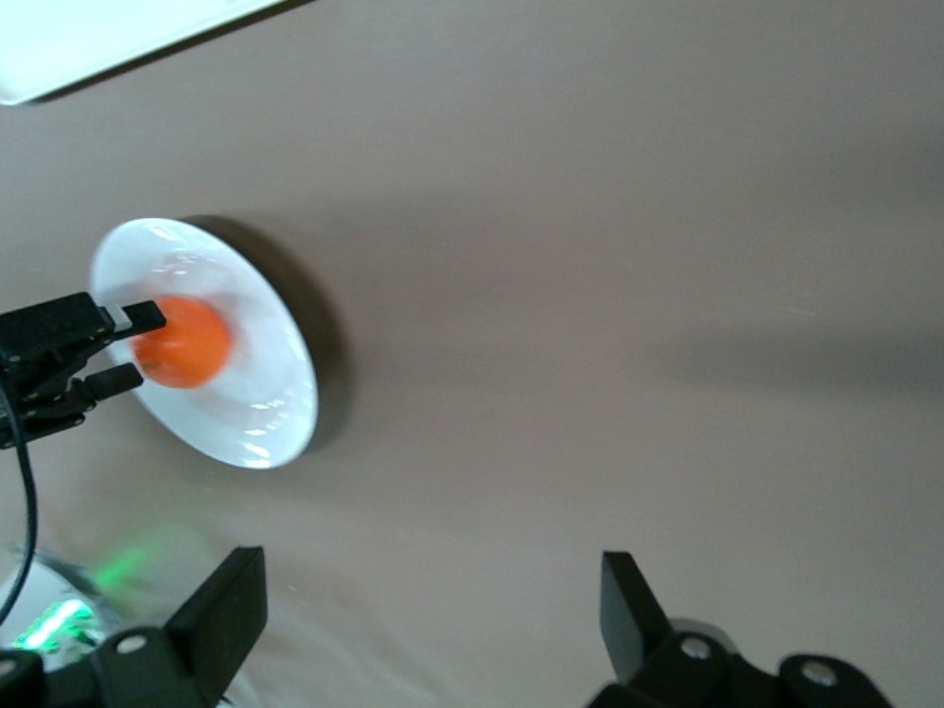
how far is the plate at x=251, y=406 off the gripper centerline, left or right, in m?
0.181 m left.
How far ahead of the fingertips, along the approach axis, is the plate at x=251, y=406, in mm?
334 mm.
